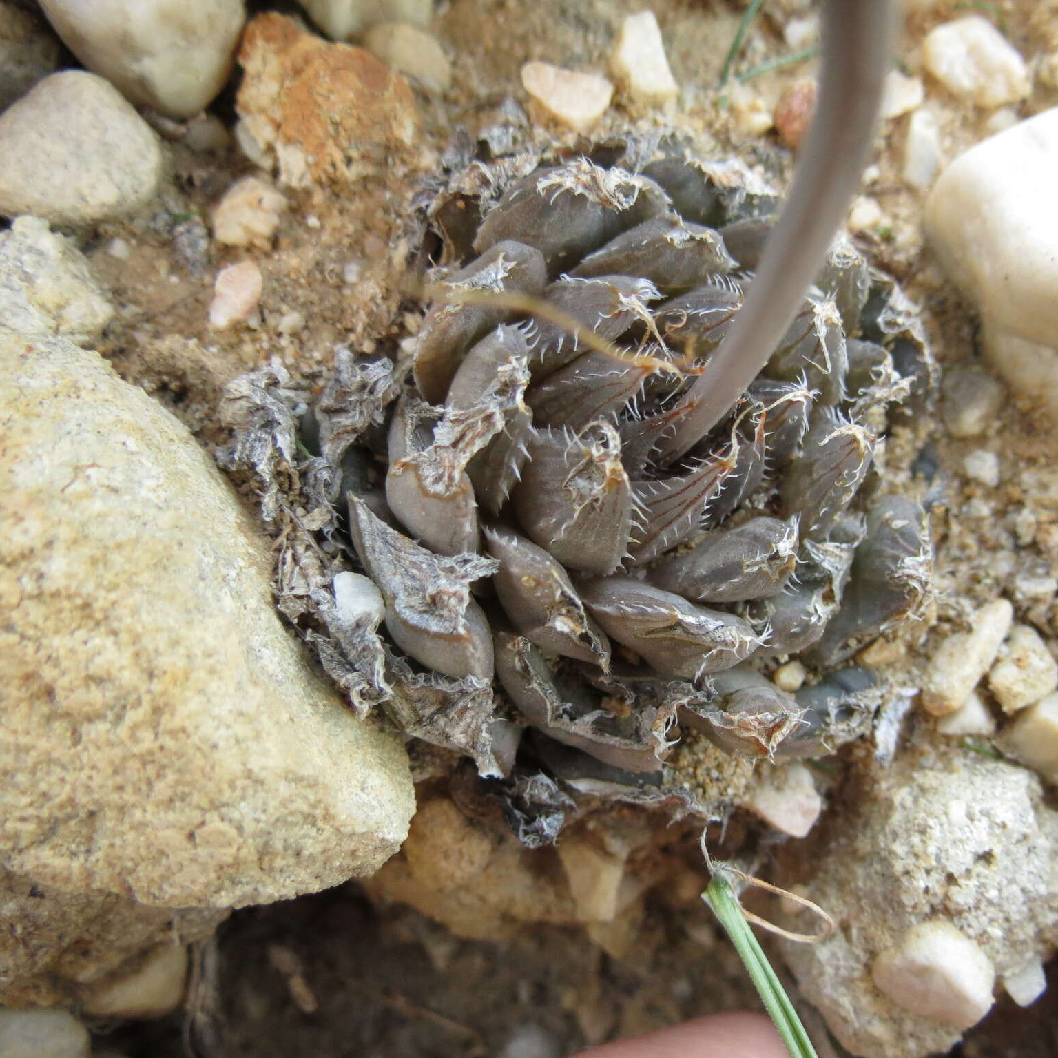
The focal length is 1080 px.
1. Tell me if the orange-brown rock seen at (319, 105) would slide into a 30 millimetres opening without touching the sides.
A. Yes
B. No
A.
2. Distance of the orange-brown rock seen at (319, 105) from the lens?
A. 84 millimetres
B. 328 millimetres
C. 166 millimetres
A.
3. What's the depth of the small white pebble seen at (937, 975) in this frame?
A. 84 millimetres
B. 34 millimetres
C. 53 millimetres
A.
